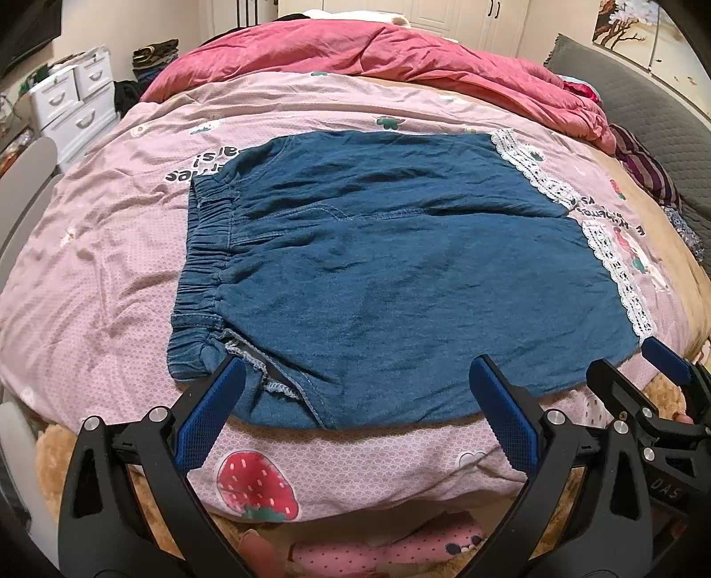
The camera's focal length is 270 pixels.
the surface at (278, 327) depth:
16 centimetres
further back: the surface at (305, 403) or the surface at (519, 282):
the surface at (519, 282)
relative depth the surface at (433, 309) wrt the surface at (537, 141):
-26 centimetres
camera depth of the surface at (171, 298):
18 centimetres
